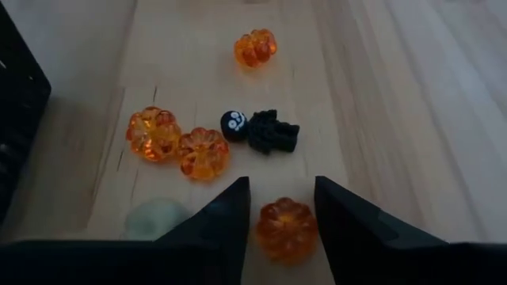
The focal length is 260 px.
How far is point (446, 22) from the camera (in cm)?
16.1
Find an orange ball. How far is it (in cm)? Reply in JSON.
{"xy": [256, 47], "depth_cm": 13.3}
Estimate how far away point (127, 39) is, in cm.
14.9
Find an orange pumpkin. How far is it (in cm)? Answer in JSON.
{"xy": [286, 229], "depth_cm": 9.5}
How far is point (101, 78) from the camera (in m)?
0.136
